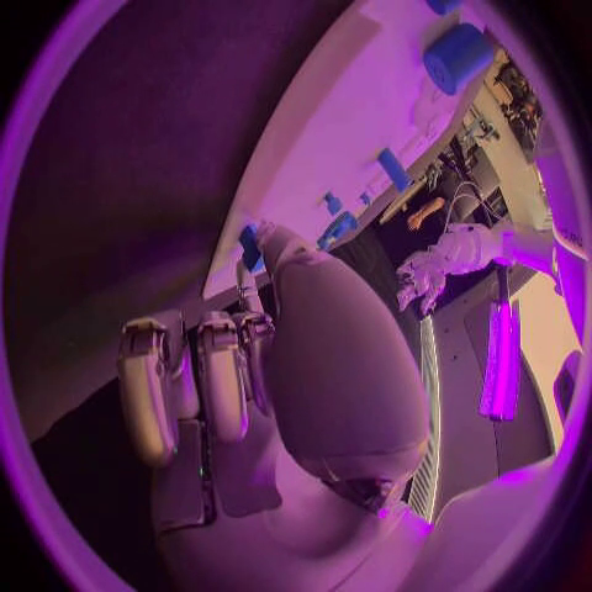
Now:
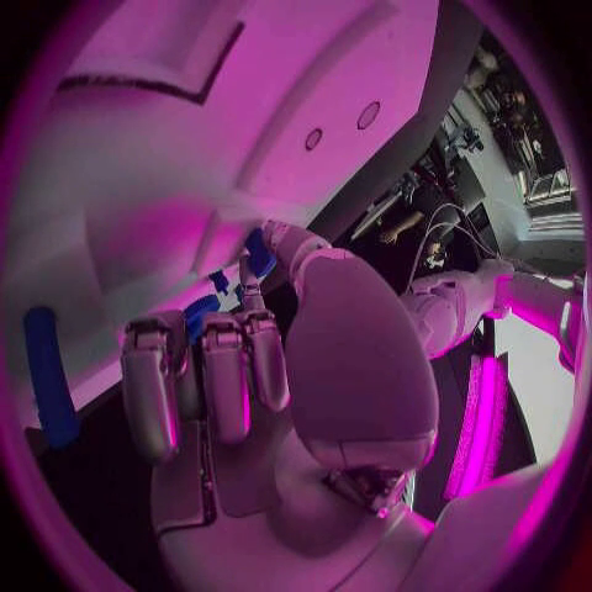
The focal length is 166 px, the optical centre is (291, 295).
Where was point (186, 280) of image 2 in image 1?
[363, 189]
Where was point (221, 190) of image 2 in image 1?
[397, 153]
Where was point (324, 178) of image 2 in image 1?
[410, 159]
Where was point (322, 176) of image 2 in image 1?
[410, 158]
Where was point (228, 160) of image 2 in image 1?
[405, 145]
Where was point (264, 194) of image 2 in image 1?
[401, 160]
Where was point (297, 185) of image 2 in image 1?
[406, 160]
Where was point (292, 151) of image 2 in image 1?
[414, 147]
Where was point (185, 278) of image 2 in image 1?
[364, 187]
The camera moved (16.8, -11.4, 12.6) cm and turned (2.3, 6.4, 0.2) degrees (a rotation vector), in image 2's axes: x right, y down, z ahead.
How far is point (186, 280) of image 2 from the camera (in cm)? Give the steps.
In image 1: (363, 189)
Lens distortion: too large to triangulate
Estimated depth ≈ 11.6 cm
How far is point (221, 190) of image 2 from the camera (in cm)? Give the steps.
In image 1: (397, 153)
Lens distortion: too large to triangulate
Estimated depth ≈ 7.4 cm
